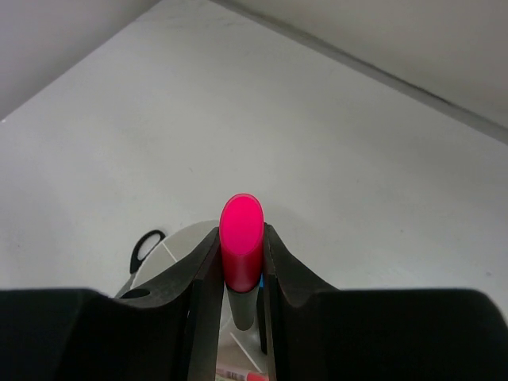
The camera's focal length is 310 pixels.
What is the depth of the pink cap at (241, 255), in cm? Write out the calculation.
Physical span ≈ 4.0 cm
Endpoints: (241, 194), (241, 291)
Span in pixels = 291 − 194 = 97 px
Depth = focal length × physical span / span in pixels = 310 × 4.0 / 97 = 12.8 cm
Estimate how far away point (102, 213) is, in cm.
43.6
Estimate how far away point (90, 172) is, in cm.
47.7
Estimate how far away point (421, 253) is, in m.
0.323
